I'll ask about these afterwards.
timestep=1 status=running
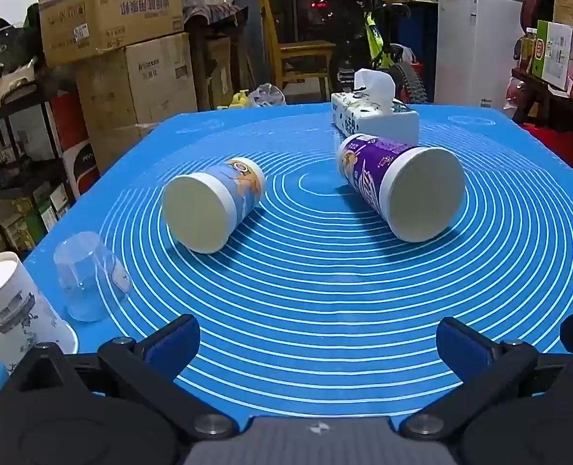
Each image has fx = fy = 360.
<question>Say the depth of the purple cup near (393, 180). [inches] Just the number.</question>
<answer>10.1</answer>
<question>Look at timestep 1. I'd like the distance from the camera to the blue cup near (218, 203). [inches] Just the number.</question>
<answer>10.8</answer>
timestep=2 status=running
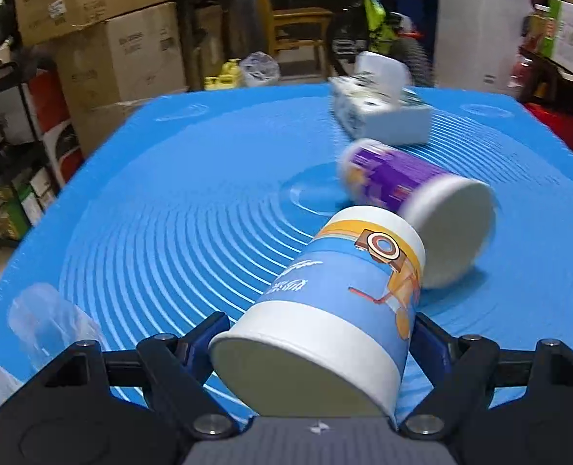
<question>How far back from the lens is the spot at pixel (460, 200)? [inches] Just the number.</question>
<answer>7.9</answer>
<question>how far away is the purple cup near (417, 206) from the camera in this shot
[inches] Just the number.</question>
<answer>8.0</answer>
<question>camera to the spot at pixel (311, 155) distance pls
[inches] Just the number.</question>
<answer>15.5</answer>
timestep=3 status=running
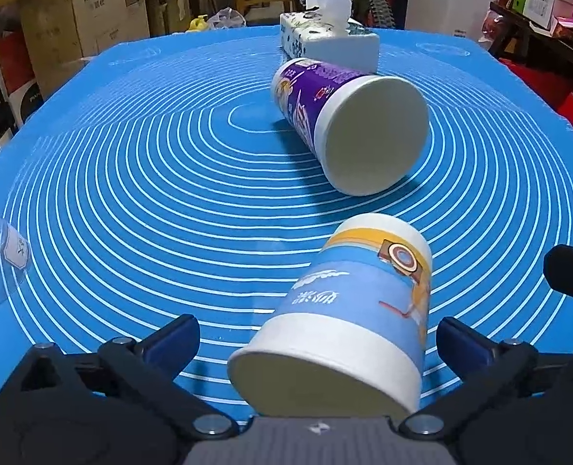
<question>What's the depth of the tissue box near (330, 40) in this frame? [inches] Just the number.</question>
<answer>13.7</answer>
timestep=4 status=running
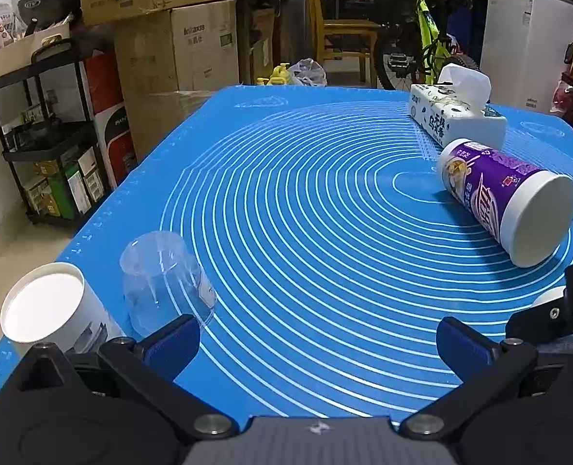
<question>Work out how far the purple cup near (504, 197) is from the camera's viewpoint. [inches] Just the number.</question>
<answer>9.0</answer>
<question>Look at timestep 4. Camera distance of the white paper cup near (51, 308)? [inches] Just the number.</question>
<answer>5.3</answer>
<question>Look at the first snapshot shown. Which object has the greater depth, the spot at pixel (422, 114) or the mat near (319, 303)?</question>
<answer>spot at pixel (422, 114)</answer>
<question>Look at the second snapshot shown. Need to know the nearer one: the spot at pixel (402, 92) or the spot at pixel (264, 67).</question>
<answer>spot at pixel (402, 92)</answer>
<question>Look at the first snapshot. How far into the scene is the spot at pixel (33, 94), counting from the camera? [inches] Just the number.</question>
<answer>33.9</answer>
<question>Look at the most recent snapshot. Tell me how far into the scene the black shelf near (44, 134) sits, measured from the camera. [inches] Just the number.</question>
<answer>34.3</answer>
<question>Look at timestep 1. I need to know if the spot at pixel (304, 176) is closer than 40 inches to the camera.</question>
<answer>Yes.</answer>
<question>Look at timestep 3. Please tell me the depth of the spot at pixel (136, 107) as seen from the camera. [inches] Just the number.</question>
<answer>13.9</answer>
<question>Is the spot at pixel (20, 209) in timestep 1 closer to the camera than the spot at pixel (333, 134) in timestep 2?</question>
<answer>No.</answer>
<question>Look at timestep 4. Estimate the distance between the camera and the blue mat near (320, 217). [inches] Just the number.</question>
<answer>12.2</answer>
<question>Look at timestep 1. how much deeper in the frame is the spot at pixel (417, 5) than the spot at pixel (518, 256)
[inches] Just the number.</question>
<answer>60.3</answer>
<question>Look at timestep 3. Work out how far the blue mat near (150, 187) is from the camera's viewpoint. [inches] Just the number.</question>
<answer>10.0</answer>
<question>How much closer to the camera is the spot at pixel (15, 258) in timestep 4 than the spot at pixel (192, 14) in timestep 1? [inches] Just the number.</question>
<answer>6.6</answer>
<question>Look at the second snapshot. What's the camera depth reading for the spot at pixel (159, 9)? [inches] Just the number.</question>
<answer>37.8</answer>
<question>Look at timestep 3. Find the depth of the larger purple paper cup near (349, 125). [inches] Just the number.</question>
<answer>7.8</answer>
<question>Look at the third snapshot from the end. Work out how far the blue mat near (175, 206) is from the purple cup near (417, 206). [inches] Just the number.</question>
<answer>9.0</answer>
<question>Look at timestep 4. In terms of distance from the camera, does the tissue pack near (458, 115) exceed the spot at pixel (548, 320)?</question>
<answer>Yes.</answer>
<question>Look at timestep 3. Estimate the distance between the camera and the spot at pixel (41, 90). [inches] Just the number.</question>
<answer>35.6</answer>
